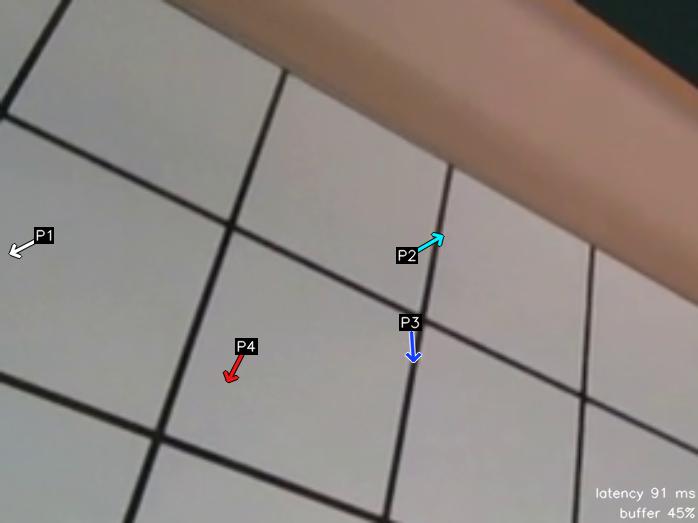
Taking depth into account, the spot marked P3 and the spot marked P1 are 175 mm apart.
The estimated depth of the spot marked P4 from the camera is 414 mm.
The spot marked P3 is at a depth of 463 mm.
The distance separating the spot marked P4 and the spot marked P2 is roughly 143 mm.
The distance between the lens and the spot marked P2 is 505 mm.
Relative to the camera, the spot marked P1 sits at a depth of 394 mm.
